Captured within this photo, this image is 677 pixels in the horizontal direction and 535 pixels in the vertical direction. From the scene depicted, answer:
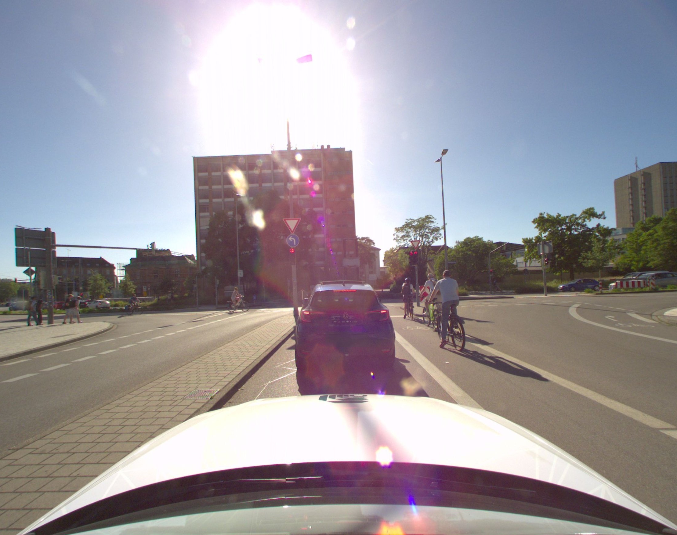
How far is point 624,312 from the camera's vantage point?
11965 millimetres

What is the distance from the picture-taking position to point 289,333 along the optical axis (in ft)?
28.4

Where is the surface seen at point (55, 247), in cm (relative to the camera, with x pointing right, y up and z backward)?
(-1875, 131, -1972)

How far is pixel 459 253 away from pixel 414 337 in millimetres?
38143

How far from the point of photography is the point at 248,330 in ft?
33.6

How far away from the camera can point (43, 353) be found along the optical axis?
8.21 meters

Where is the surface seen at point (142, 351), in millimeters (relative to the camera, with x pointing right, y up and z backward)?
(-4984, -2117, -7429)

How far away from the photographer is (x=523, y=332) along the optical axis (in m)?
8.63

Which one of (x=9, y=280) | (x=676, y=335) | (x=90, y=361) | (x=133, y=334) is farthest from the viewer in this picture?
(x=9, y=280)

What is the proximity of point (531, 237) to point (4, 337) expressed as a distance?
58219 millimetres

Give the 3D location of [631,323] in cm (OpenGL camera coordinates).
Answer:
(967, -182, -967)

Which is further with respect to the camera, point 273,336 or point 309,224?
point 309,224

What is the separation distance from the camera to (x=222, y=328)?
36.6 feet

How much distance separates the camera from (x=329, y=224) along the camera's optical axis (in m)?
80.5

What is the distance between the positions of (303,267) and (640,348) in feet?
160

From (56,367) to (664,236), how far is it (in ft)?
237

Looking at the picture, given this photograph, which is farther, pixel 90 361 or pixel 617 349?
pixel 90 361

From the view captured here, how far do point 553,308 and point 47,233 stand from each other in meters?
29.8

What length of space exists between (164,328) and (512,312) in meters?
15.3

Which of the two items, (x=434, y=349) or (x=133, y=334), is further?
(x=133, y=334)

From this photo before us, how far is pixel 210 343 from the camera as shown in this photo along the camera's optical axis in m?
7.91

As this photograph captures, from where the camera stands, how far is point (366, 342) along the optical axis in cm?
491

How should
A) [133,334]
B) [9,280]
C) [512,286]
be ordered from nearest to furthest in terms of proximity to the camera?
[133,334] → [512,286] → [9,280]
